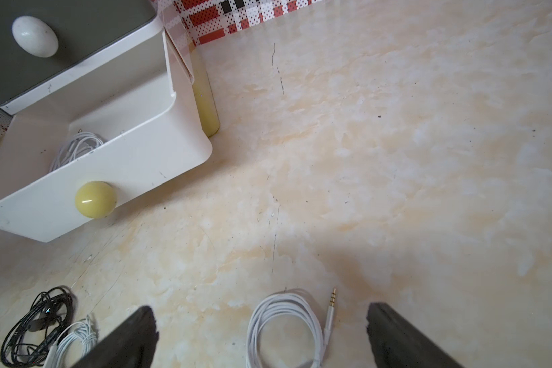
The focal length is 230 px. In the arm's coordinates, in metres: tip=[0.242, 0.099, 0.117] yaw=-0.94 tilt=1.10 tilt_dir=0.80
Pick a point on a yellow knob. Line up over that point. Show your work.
Yellow knob: at (95, 198)
Spot straight below the gripper: (302, 342)
Gap right in the picture ~ -0.140 m
Gap up in the picture ~ 0.086 m
Picture right, in the arm's axes = (cos(yaw), sin(yaw)) = (cos(-0.94), sin(-0.94)) = (0.590, -0.808)
Picture up, in the arm's axes = (-sin(yaw), cos(yaw)) = (0.808, 0.590)
Move = gap right * picture right + gap up * picture up = -0.140 * (0.590, -0.808) + 0.086 * (0.808, 0.590) = (-0.013, 0.164) m
Goal = tip + move = (0.242, 0.099) + (-0.013, 0.164) = (0.229, 0.263) m
Distance to move = sqrt((-0.013)**2 + 0.164**2) = 0.165 m
Lined up before moving (within 0.02 m)? 0.165 >= 0.02, so no
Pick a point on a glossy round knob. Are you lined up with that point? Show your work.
Glossy round knob: at (35, 37)
Spot straight below the gripper: (302, 342)
Gap right in the picture ~ -0.181 m
Gap up in the picture ~ 0.199 m
Picture right, in the arm's axes = (cos(yaw), sin(yaw)) = (cos(-0.94), sin(-0.94)) = (0.590, -0.808)
Picture up, in the arm's axes = (-sin(yaw), cos(yaw)) = (0.808, 0.590)
Move = gap right * picture right + gap up * picture up = -0.181 * (0.590, -0.808) + 0.199 * (0.808, 0.590) = (0.054, 0.264) m
Goal = tip + move = (0.242, 0.099) + (0.054, 0.264) = (0.296, 0.363) m
Distance to move = sqrt(0.054**2 + 0.264**2) = 0.269 m
Lined up (within 0.02 m)? 0.269 >= 0.02, so no
